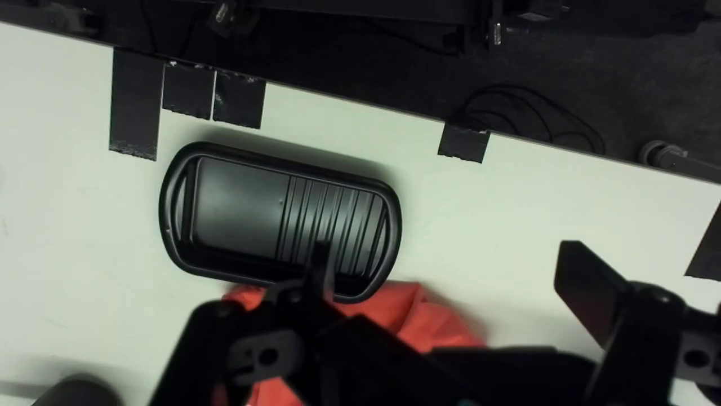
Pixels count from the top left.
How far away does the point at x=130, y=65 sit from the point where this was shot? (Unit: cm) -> ~41.2 cm
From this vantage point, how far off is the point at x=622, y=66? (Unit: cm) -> ~107.8 cm
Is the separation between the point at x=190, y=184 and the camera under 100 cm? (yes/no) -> yes
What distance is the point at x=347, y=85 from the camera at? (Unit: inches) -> ~43.1 in
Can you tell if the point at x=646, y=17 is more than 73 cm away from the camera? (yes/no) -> no
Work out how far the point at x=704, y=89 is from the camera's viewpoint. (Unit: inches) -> ~43.1 in
